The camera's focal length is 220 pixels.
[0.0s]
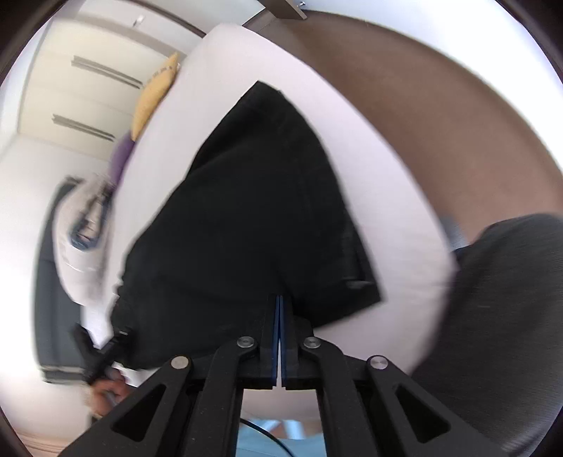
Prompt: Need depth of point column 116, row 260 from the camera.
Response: Relative to the camera, point column 116, row 260 sits at a depth of 73.2cm.

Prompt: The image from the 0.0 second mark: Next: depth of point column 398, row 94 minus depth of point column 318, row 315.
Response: The depth gap between point column 318, row 315 and the farther point column 398, row 94 is 56.3cm.

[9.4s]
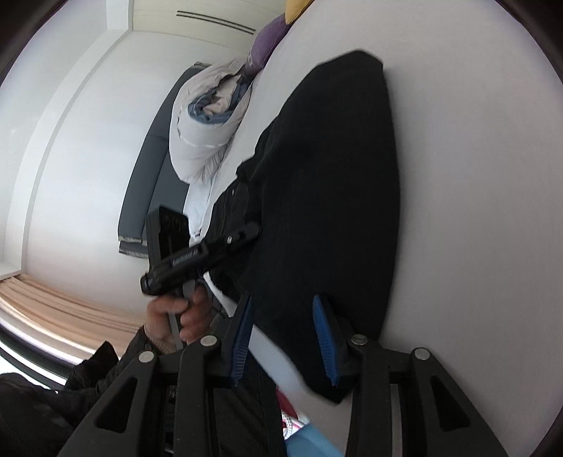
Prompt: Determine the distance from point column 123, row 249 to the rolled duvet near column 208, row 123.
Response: The distance separating point column 123, row 249 and the rolled duvet near column 208, row 123 is roughly 132.8cm.

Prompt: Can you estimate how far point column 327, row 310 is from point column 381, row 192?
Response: distance from point column 381, row 192 to point column 327, row 310 is roughly 6.5cm

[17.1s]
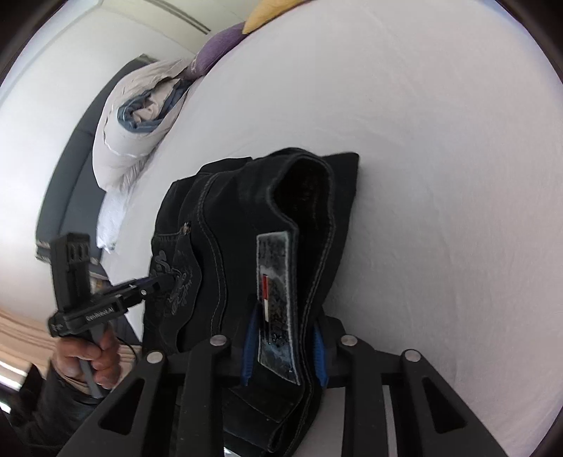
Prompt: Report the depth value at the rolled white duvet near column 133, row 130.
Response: The rolled white duvet near column 133, row 130 is at a depth of 61.4cm.

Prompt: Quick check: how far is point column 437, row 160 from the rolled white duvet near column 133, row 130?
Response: Measured in 3D, the distance from point column 437, row 160 to the rolled white duvet near column 133, row 130 is 93.3cm.

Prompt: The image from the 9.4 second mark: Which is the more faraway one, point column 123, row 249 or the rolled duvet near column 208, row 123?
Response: Ranking point column 123, row 249 and the rolled duvet near column 208, row 123 by depth, the farther comes out as point column 123, row 249.

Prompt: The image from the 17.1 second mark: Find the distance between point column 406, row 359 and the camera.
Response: The photo places point column 406, row 359 at a depth of 6.1cm.

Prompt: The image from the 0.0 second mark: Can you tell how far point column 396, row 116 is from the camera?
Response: From the lens, point column 396, row 116 is about 69.7cm away.

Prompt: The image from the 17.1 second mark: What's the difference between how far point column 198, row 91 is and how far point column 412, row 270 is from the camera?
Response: Compared with point column 412, row 270, point column 198, row 91 is farther from the lens by 57.3cm.

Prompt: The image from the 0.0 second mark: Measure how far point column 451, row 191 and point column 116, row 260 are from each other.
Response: Point column 451, row 191 and point column 116, row 260 sit about 131.8cm from each other.

